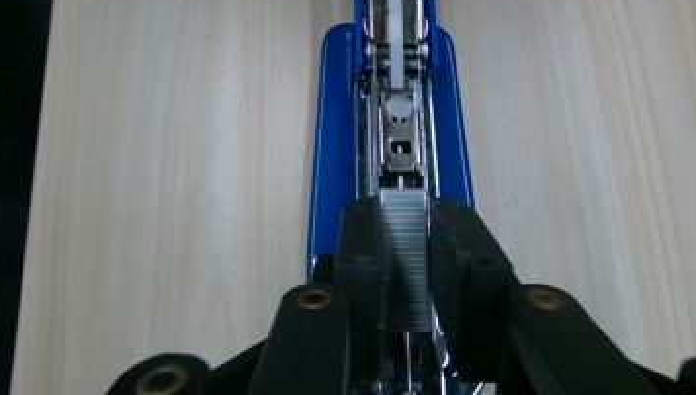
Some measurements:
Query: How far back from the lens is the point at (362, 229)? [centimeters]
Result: Looks like 8.5 cm.
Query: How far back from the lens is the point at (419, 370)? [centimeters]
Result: Looks like 9.4 cm.
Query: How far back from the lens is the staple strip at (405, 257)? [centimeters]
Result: Looks like 9.6 cm.
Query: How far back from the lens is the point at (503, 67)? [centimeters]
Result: Looks like 16.3 cm.
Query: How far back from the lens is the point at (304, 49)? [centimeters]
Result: Looks like 16.5 cm.
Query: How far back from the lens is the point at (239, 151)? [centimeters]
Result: Looks like 15.6 cm.
